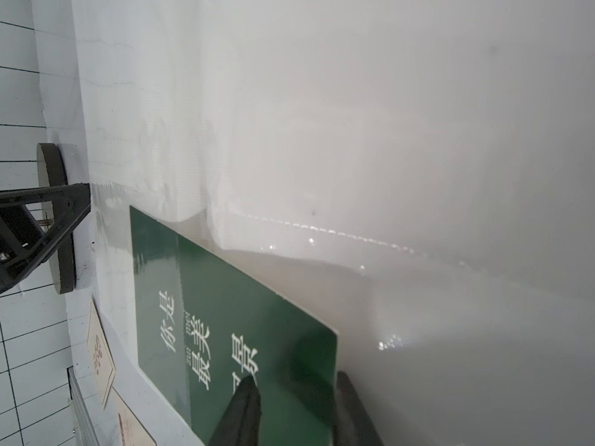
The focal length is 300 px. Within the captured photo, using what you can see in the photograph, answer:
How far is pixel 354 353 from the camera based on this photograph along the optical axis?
95 millimetres

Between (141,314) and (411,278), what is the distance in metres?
0.190

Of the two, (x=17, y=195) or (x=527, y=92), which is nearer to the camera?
(x=527, y=92)

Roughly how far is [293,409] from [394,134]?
87mm

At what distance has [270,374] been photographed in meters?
0.109

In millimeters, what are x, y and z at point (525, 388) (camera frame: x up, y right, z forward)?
(-34, 50, 68)

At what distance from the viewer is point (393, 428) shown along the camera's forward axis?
9.0 cm

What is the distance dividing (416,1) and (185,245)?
0.407 feet

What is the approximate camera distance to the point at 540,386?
0.066m

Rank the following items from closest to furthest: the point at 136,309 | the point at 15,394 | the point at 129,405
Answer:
1. the point at 136,309
2. the point at 129,405
3. the point at 15,394

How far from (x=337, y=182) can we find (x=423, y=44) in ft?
0.119

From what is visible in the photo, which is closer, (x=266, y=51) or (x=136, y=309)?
(x=266, y=51)

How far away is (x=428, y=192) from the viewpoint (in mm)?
73

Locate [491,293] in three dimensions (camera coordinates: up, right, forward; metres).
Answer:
(-0.015, 0.044, 0.069)

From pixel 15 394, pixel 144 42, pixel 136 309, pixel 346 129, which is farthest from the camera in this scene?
pixel 15 394

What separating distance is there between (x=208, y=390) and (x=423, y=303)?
0.370 feet

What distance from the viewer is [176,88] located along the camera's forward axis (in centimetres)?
12.8

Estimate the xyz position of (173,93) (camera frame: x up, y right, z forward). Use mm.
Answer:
(53, -55, 131)

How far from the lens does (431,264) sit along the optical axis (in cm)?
7.6

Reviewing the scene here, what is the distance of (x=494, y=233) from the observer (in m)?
0.066

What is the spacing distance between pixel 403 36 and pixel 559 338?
0.225 ft

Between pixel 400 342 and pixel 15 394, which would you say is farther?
pixel 15 394

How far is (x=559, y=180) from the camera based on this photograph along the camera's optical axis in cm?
5.8
